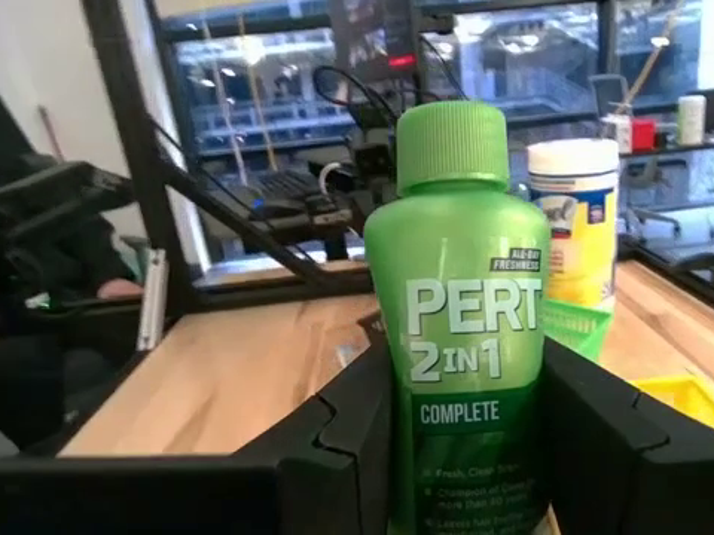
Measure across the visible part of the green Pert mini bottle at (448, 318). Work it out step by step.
Physical size ~ 2.7 cm
Edge pixels: (384, 318), (537, 318)
Size in pixels = 537 - 384 = 153 px
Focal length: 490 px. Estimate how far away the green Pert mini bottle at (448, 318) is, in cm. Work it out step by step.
Depth = focal length * physical size / size in pixels = 490 * 2.7 / 153 = 8.6 cm
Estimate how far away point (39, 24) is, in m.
2.79
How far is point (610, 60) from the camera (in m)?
3.46
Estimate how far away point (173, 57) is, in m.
3.25
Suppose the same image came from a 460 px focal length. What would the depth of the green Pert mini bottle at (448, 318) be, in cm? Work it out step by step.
Depth = focal length * physical size / size in pixels = 460 * 2.7 / 153 = 8.1 cm
